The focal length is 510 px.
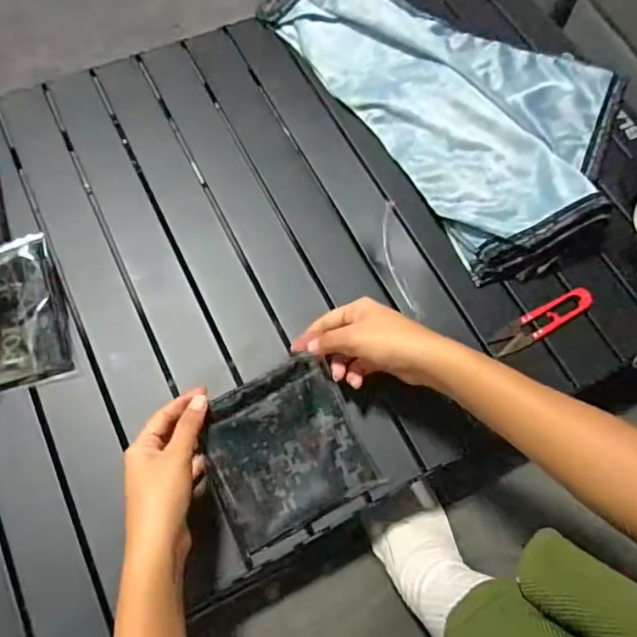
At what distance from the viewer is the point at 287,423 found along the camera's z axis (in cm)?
44.7

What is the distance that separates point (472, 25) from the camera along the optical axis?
71.3 centimetres

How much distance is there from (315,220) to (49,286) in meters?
0.28

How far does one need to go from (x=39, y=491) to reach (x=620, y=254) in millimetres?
613

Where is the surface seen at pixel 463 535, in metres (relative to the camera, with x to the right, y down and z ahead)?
(0.147, 0.220, 0.520)

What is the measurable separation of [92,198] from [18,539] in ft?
1.13

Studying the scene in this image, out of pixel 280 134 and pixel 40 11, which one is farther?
pixel 40 11

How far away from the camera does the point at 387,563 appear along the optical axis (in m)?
0.51

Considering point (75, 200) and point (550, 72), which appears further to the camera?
point (550, 72)

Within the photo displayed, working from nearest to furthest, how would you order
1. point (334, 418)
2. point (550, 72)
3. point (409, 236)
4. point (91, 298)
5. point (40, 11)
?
point (334, 418)
point (91, 298)
point (409, 236)
point (550, 72)
point (40, 11)

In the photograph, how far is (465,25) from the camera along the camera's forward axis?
717 mm

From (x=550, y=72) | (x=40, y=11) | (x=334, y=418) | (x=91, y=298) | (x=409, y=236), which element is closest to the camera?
(x=334, y=418)

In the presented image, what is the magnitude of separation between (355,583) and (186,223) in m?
0.41

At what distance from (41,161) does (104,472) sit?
0.35 m

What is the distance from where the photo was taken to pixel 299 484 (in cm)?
44.3

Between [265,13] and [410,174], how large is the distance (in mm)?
294

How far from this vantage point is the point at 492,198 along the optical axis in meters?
0.54

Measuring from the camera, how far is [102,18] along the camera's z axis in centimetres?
123.9

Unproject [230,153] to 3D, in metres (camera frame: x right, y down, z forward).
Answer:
(-0.102, -0.189, 0.588)

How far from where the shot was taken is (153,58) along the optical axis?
63.0cm

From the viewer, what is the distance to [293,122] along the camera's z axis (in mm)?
612

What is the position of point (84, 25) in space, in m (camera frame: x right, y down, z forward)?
(-0.566, -0.709, 1.231)

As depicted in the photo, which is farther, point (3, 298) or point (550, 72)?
point (550, 72)
